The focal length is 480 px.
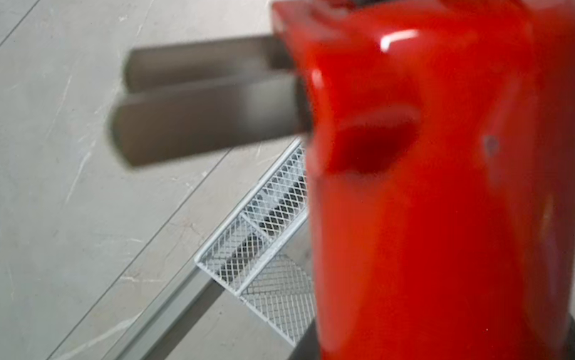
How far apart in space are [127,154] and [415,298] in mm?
35

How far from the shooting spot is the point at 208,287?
1.986ft

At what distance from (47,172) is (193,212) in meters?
0.17

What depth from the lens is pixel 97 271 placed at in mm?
641

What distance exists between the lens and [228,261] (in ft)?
1.54

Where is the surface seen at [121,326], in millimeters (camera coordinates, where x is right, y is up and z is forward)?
(-162, -137, 643)

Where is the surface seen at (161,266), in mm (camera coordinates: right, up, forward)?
(-123, -79, 616)

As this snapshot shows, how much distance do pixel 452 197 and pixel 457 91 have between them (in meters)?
0.01

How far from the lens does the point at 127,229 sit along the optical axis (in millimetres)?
621

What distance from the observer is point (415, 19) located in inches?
1.96

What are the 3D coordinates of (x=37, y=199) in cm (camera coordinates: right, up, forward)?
(-25.5, -0.9, 64.9)

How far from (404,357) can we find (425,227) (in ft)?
0.06

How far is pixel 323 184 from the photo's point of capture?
6.1 centimetres

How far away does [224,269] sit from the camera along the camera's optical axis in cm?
46.3

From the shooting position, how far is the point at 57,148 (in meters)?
0.63

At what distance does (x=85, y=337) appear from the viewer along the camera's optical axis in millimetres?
659
